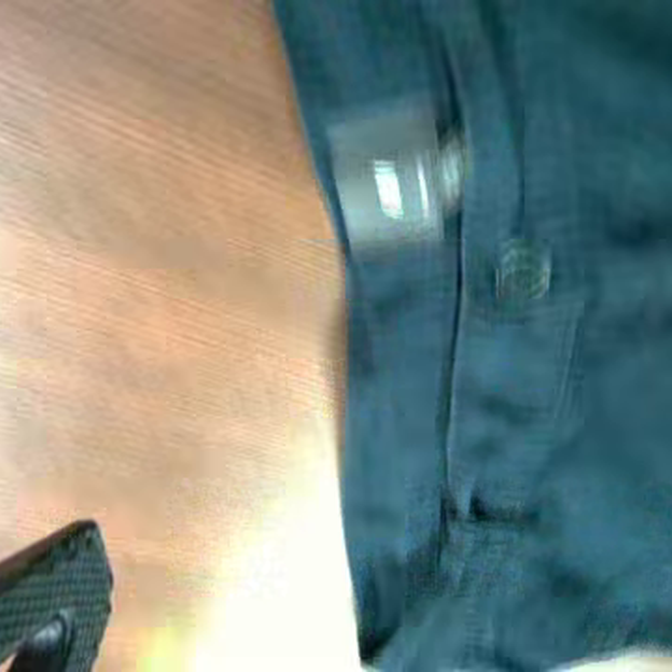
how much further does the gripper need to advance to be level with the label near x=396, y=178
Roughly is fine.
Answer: 12 centimetres
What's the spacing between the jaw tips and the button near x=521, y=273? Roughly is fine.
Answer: 13 centimetres
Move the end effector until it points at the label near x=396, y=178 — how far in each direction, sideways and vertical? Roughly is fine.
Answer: 0 centimetres to the left, then 3 centimetres up
